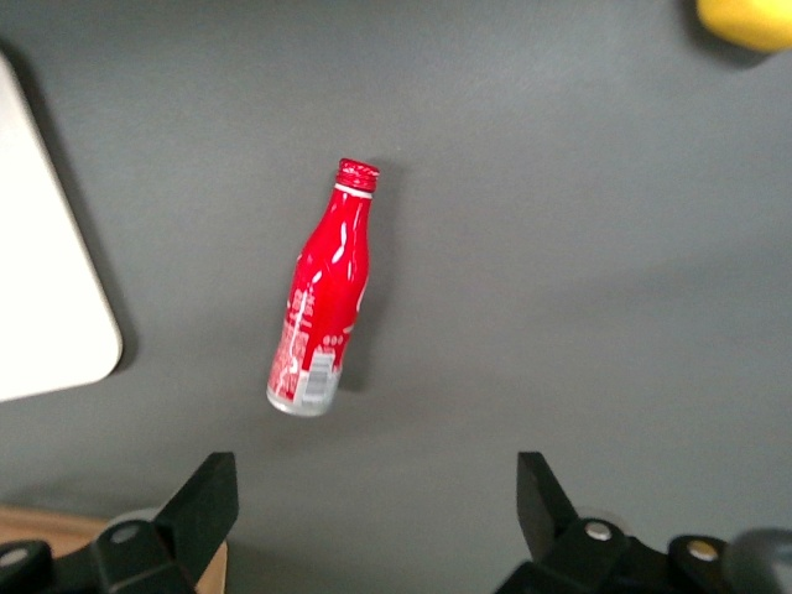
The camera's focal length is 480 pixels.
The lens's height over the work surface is 14.2 inches.
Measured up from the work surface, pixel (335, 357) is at 1.5 inches.
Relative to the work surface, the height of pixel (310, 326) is 1.7 inches.
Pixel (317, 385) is 1.7 inches above the work surface.
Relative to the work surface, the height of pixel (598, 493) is 0.0 inches.
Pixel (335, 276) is 1.6 inches above the work surface.
